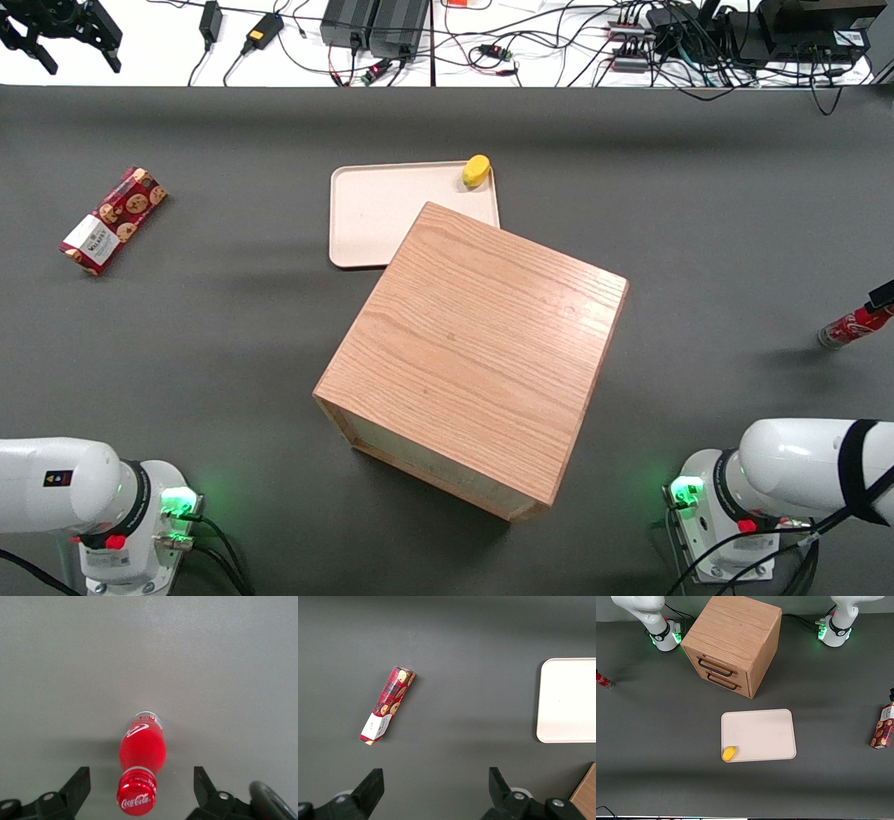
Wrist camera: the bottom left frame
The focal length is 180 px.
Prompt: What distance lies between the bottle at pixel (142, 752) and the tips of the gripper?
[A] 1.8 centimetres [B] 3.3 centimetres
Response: A

